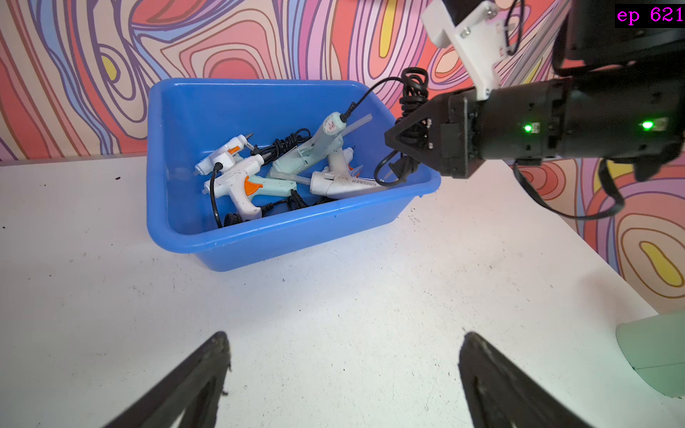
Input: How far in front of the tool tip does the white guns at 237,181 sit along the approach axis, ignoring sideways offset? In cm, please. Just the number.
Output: 30.3
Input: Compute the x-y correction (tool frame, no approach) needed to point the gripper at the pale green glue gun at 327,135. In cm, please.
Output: left: 2.8, then up: 0.7
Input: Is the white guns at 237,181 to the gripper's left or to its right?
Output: left
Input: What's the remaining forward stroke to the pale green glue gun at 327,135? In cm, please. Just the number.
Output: 37.2
